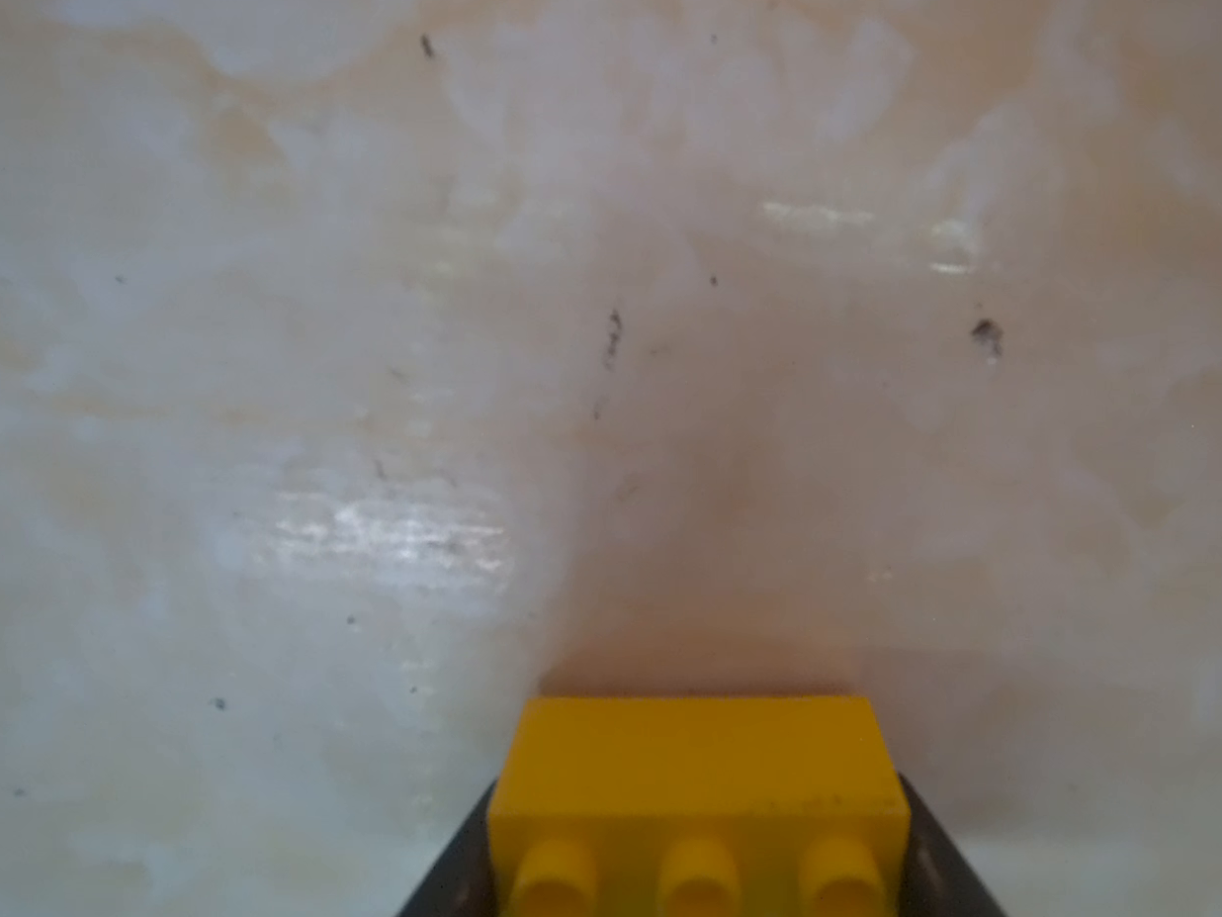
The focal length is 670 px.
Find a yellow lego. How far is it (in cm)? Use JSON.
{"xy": [695, 828], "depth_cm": 7.4}
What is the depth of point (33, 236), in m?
0.08
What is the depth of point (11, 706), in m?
0.09
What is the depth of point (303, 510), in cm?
8.6
